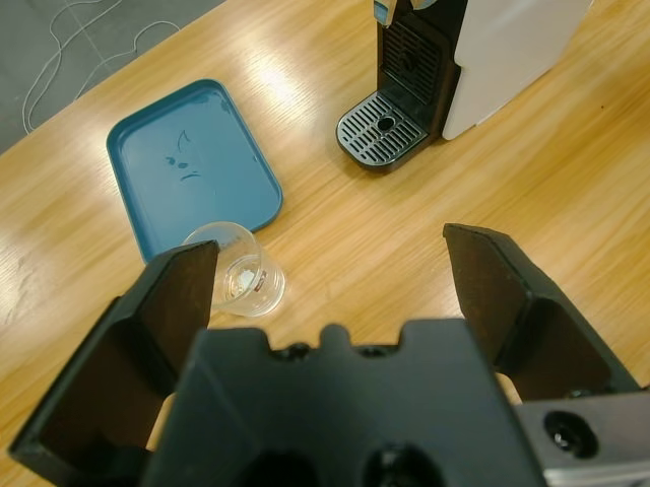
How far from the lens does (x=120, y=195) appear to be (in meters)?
0.37

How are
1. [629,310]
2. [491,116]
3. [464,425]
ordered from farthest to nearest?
1. [491,116]
2. [629,310]
3. [464,425]

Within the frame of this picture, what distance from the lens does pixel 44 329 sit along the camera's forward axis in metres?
0.33

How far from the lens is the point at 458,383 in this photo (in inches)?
1.91

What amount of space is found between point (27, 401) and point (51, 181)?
27.4cm

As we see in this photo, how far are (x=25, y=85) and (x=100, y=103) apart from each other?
2.03 metres

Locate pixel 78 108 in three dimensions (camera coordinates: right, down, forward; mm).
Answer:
(-365, -224, 427)

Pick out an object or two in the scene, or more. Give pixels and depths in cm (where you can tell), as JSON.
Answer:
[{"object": "clear glass cup", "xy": [245, 279]}, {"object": "white coffee machine", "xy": [489, 51], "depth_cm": 24.2}, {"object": "teal tray", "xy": [192, 163], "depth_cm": 37.1}]

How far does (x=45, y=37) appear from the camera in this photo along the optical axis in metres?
1.77

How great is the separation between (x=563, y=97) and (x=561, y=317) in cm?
39.4

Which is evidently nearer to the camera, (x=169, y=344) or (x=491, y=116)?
(x=169, y=344)

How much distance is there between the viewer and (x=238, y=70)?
41.1cm

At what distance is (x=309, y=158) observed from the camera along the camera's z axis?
35.6 cm

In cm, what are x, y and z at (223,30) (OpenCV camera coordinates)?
(-15.8, -34.0, 43.8)

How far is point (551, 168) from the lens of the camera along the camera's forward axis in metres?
0.31

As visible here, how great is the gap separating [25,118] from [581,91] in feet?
7.71

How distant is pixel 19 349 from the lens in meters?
0.33

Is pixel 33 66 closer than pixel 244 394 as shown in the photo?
No
